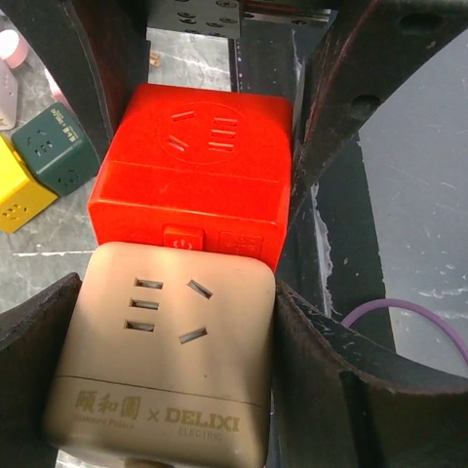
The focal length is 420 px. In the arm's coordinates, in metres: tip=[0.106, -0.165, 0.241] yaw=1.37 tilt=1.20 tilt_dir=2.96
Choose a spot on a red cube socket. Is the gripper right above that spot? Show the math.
Red cube socket: at (191, 190)
Where the gripper would land: (174, 285)
Error right in the picture: about 0.007 m
Error up in the picture: about 0.022 m
Picture right, in the arm's axes = (cos(yaw), sin(yaw)) = (cos(1.37), sin(1.37)) = (0.199, 0.980)
Picture up, in the arm's axes = (-sin(yaw), cos(yaw)) = (-0.980, 0.199)
Move = error right * picture right + error up * picture up = 0.007 * (0.199, 0.980) + 0.022 * (-0.980, 0.199) = (-0.020, 0.011) m
Goal = tip + move = (0.106, -0.165) + (-0.020, 0.011) = (0.086, -0.154) m
Distance to move = sqrt((-0.020)^2 + 0.011^2) = 0.023 m
Lined up (within 0.02 m)? 0.023 >= 0.02, so no
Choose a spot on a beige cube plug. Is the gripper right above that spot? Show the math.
Beige cube plug: at (160, 402)
Where the gripper would land: (174, 285)
Error right in the picture: about 0.000 m
Error up in the picture: about -0.037 m
Picture right, in the arm's axes = (cos(yaw), sin(yaw)) = (cos(1.37), sin(1.37)) = (0.199, 0.980)
Picture up, in the arm's axes = (-sin(yaw), cos(yaw)) = (-0.980, 0.199)
Move = error right * picture right + error up * picture up = 0.000 * (0.199, 0.980) + (-0.037) * (-0.980, 0.199) = (0.036, -0.007) m
Goal = tip + move = (0.106, -0.165) + (0.036, -0.007) = (0.142, -0.172) m
Distance to move = sqrt(0.036^2 + (-0.007)^2) = 0.037 m
Lined up (within 0.02 m)? 0.037 >= 0.02, so no
